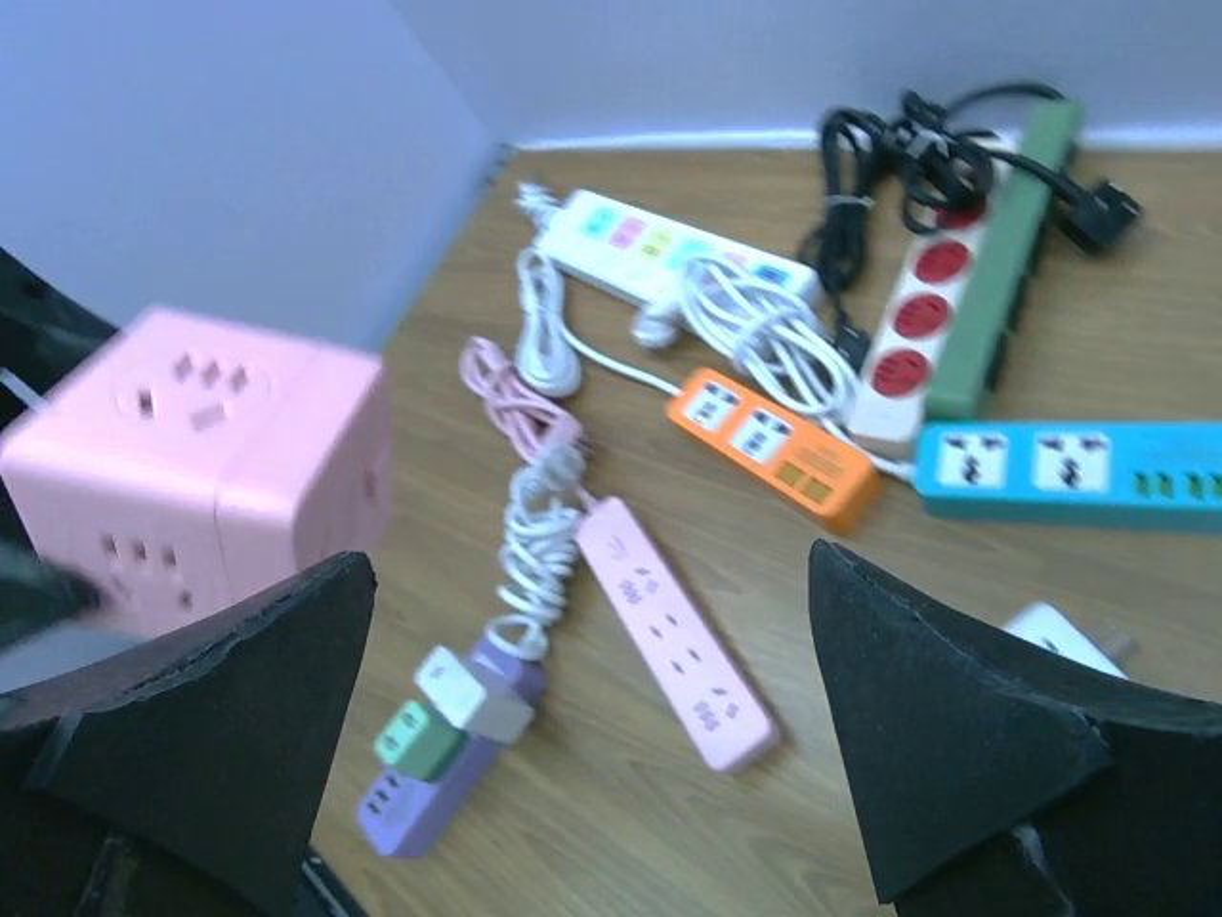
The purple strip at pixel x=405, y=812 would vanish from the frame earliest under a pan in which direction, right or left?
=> right
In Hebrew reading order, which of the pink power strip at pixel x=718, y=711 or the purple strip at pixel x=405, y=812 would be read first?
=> the pink power strip
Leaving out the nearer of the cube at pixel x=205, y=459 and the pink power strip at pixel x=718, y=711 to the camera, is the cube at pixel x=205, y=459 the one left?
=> no
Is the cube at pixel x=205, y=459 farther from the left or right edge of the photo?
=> right
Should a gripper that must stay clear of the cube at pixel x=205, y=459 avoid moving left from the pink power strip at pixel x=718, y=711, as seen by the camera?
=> yes
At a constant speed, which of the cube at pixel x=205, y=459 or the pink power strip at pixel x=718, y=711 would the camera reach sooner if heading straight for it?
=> the cube
